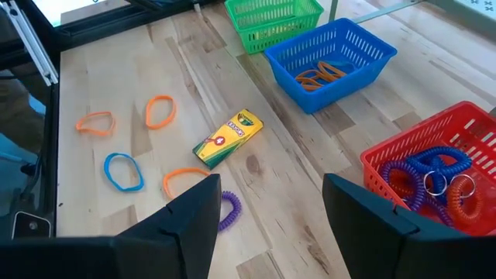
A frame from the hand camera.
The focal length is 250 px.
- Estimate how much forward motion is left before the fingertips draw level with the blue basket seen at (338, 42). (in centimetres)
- Something like 35 centimetres.
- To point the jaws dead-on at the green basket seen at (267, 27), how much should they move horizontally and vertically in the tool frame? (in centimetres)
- The alignment correction needed for the green basket seen at (267, 27) in the end effector's frame is 1 centimetre to the right and 8 centimetres up.
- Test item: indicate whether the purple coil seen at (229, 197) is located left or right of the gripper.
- The answer is left.
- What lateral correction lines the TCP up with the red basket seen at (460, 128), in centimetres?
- Around 23 centimetres to the right.
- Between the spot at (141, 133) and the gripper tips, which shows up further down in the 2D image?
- The gripper tips are further down in the 2D image.
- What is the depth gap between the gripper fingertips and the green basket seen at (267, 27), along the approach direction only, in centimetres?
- 36 centimetres more.
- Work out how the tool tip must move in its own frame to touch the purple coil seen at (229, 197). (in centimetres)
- In the end effector's own frame, reaching the purple coil seen at (229, 197) takes a move of 4 centimetres to the left, 11 centimetres down and 16 centimetres forward.
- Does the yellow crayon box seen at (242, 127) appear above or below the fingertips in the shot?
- In the shot, the yellow crayon box seen at (242, 127) is above the fingertips.
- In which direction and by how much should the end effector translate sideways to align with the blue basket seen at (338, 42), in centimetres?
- Should be 13 centimetres to the right.
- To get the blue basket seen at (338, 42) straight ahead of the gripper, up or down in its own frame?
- In the gripper's own frame, the vertical direction toward the blue basket seen at (338, 42) is up.
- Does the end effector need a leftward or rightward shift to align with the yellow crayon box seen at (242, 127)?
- The answer is left.
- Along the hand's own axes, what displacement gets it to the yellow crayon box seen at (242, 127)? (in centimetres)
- Go 3 centimetres to the left, 5 centimetres down and 24 centimetres forward.
